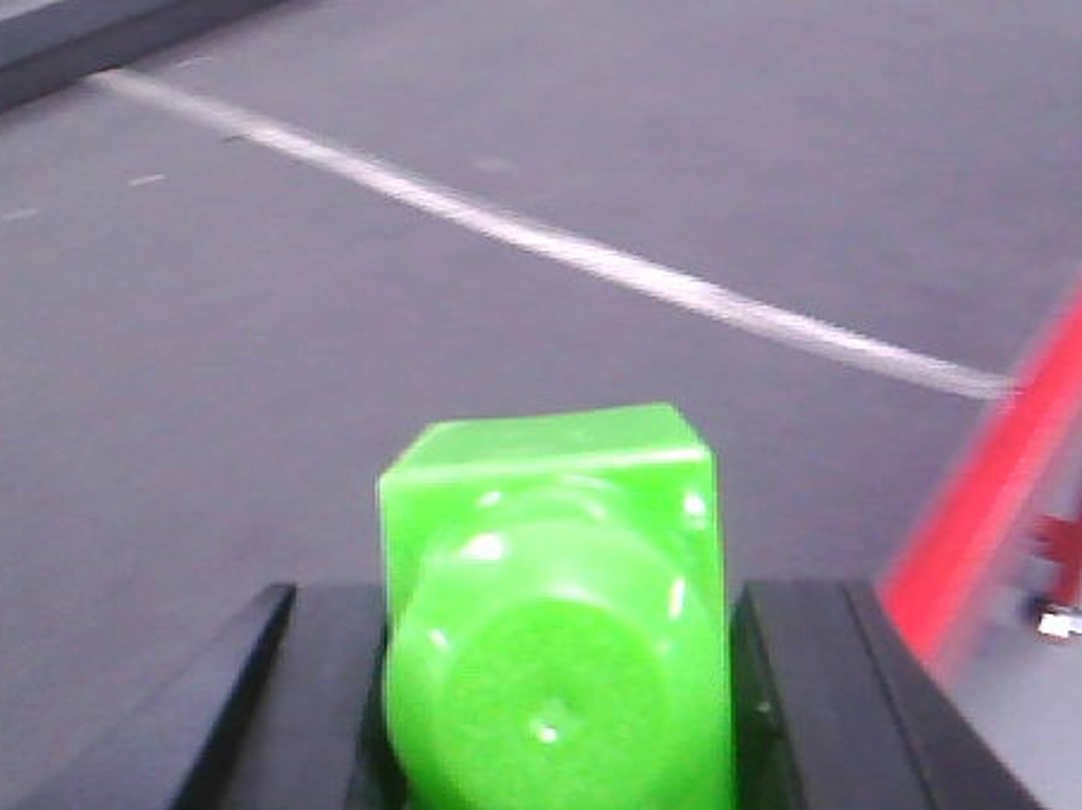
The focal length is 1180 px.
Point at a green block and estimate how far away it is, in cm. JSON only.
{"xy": [550, 519], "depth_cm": 10.6}
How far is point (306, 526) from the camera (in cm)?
62.6
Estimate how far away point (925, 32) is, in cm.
113.7
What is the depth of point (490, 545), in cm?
10.4
